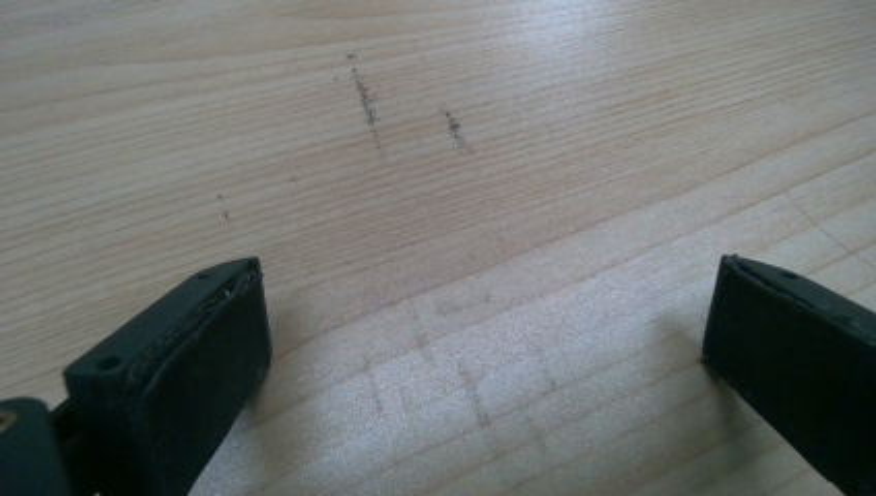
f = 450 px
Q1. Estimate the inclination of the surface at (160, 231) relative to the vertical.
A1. about 90°

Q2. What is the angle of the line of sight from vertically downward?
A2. about 25°

